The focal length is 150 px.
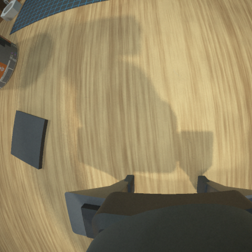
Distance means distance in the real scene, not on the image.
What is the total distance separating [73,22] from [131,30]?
0.080 meters

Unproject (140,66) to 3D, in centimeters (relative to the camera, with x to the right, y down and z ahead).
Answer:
(1.2, -5.6, 13.9)

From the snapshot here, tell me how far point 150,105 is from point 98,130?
0.053 metres

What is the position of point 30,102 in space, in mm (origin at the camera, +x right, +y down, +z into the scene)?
(-118, -28, 165)

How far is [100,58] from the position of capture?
0.148 m

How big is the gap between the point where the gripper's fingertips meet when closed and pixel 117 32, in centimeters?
16.1

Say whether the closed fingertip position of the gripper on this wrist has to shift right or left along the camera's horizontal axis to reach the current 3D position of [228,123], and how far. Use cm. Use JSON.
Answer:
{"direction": "right", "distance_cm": 6.0}

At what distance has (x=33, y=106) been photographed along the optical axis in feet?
0.536

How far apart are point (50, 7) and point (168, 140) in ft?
0.832

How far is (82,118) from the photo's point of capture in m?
0.149

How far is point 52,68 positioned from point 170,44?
13.3cm

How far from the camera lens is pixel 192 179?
0.412ft

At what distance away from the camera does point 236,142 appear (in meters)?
0.118

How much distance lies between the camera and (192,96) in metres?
0.129

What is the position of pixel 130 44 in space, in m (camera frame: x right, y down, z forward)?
(0.002, -0.083, 0.143)

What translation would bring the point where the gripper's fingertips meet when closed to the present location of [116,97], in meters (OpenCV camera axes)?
(-0.043, -0.079, 0.015)

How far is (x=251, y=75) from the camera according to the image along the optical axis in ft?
0.380

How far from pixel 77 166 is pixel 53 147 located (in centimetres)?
3.4

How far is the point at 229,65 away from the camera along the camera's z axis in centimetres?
12.2

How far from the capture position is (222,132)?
0.398 ft

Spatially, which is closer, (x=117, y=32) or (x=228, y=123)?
(x=228, y=123)

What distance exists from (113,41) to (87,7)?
3.08 inches
